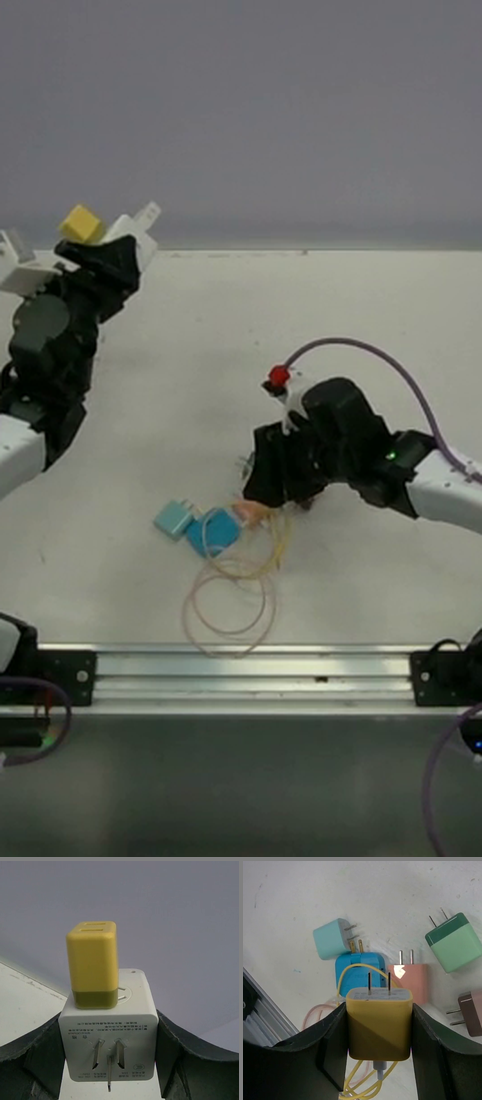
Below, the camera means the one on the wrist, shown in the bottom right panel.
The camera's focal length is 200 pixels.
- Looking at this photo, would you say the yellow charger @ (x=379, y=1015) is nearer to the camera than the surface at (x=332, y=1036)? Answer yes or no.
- No
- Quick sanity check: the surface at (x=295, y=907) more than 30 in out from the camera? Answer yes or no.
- No
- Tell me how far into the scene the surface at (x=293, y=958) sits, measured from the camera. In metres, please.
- 0.321 m
